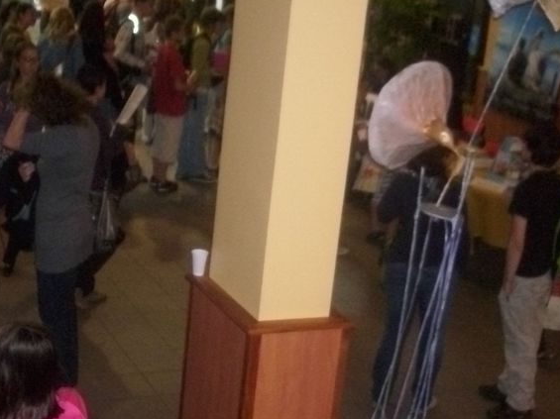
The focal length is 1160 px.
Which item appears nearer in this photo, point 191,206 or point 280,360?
point 280,360

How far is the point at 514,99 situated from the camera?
11.4 meters

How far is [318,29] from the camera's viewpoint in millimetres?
3854

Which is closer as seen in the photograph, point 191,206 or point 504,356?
point 504,356

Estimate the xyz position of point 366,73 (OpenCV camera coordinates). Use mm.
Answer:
(856, -1347, 11474)

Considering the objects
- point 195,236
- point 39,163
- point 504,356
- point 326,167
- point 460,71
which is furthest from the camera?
point 460,71

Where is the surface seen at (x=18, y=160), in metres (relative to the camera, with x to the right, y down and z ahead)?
(-1.28, -0.24, 5.69)

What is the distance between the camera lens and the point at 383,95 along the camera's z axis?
4560 millimetres

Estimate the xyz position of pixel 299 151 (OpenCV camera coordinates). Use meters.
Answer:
(0.07, -0.20, 3.97)

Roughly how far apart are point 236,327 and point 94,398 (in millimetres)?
2251

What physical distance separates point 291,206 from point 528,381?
285 cm

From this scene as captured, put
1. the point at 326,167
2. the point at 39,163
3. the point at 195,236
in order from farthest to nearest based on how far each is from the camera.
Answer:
the point at 195,236 → the point at 39,163 → the point at 326,167

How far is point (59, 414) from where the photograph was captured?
3.29m

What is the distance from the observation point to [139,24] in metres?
11.7

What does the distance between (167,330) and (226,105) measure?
3292mm

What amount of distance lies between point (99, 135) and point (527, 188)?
7.56 feet

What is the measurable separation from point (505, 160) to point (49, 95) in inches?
181

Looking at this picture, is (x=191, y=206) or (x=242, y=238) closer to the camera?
(x=242, y=238)

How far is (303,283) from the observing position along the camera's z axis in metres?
4.15

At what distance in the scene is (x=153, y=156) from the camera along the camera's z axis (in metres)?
10.7

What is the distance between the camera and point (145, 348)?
6928 mm

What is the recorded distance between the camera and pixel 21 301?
7496 mm

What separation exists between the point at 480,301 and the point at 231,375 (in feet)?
14.9
